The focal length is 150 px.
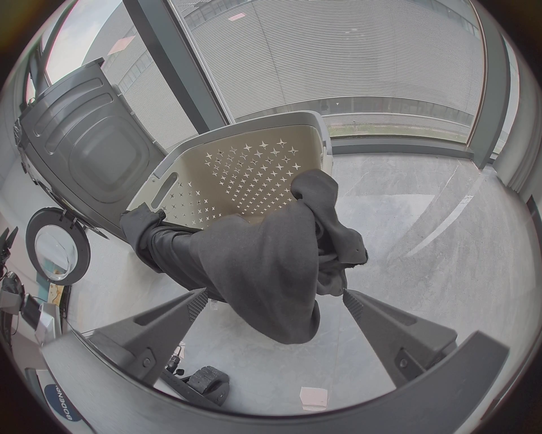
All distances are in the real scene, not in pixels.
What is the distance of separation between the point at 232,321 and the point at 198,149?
0.495 m

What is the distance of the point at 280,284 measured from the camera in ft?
0.286

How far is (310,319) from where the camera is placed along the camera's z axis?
0.140 metres

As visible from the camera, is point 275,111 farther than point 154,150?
Yes

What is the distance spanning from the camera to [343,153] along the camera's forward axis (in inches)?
24.81

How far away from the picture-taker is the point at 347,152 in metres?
0.623

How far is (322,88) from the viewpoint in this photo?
46.6 centimetres

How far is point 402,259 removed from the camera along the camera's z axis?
0.329 metres

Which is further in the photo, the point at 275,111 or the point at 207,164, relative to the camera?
the point at 275,111

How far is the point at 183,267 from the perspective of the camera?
0.181 meters

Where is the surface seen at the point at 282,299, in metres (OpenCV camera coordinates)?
(0.008, 0.057, 0.094)

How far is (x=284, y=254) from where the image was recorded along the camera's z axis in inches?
3.27

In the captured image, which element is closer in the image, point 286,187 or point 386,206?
point 286,187

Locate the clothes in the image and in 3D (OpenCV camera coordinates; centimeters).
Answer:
(266,266), at (-0.3, 2.9, 8.5)

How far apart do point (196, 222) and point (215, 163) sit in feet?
0.592

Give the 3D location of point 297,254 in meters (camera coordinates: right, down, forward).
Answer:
(0.015, 0.021, 0.082)

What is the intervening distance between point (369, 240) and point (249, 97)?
29.08 inches

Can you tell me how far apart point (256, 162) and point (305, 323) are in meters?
0.324
